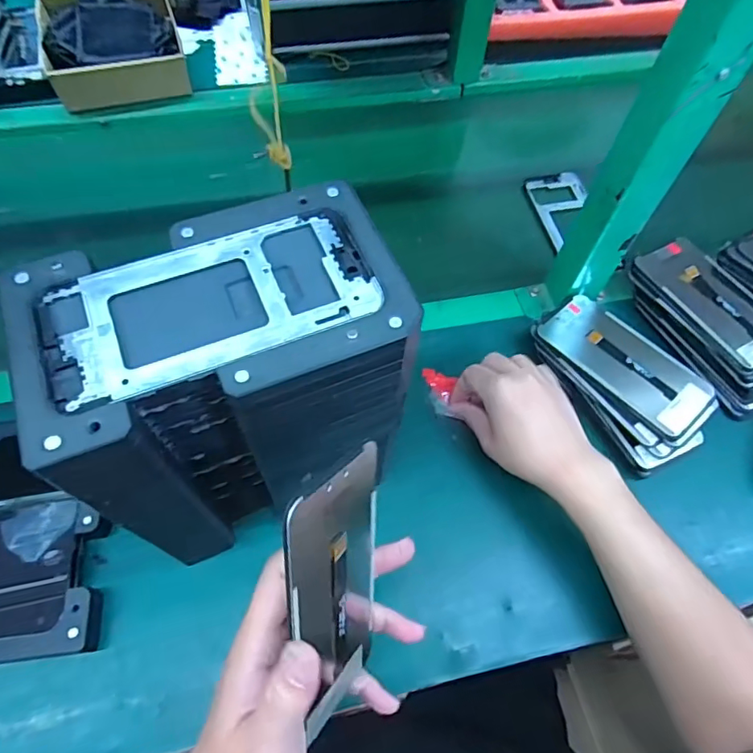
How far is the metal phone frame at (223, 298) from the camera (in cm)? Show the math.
Edge pixels: (44, 357), (357, 251)
True size ≈ 16.5 cm
Apparent size = √((357 - 44)² + (357 - 251)²) = 330 px
Focal length ≈ 530 px
Distance = focal length · true size / apparent size = 530 · 16.5 / 330 = 26.5 cm
